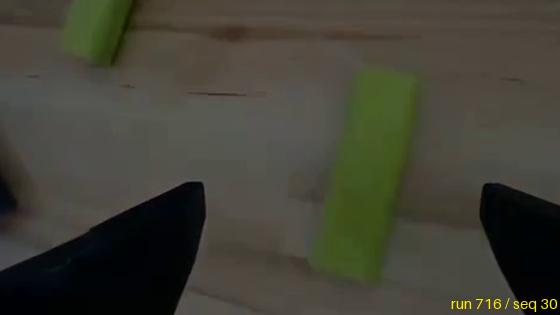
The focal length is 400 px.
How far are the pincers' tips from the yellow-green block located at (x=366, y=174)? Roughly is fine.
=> Approx. 33 millimetres
